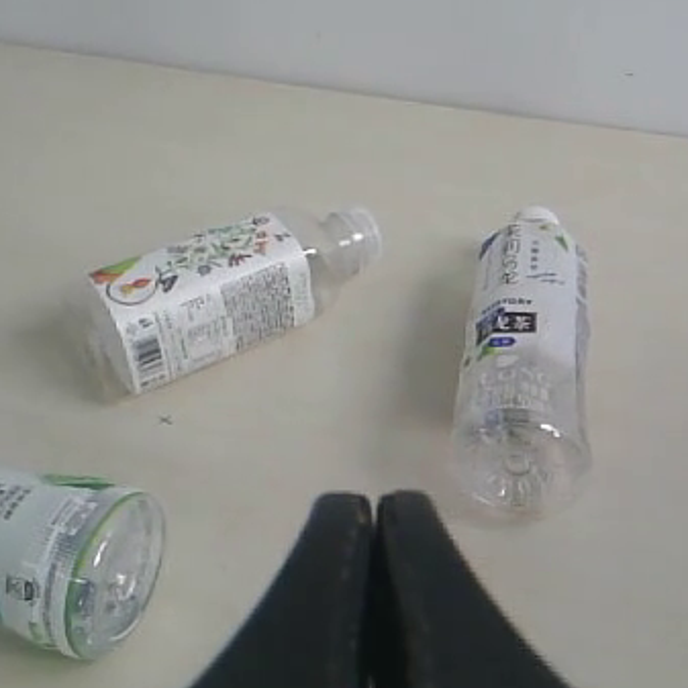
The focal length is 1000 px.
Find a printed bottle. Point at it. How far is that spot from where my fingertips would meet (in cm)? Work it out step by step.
Where the fingertips would meet: pixel (381, 568), depth ≈ 12.0 cm
Printed bottle: pixel (519, 413), depth ≈ 45.1 cm
Ahead = object depth − fingertip depth = 45.1 − 12.0 = 33.1 cm
Right of the fingertips ≈ 6.6 cm
Down from the fingertips ≈ 2.4 cm
Distance = √(ahead² + right² + down²) = √(33.1² + 6.6² + 2.4²) = 33.8 cm
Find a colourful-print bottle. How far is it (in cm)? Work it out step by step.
Location: (170, 311)
Opposite edges: (83, 345), (379, 234)
Apparent span = √((379 − 83)² + (345 − 234)²) = 316 px
Real span ≈ 18.4 cm
Distance from the camera = focal length × real span ÷ apparent span = 1000 × 18.4 ÷ 316 = 58.2 cm
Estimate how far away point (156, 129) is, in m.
0.81
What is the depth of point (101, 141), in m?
0.79
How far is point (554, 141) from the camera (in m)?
0.76
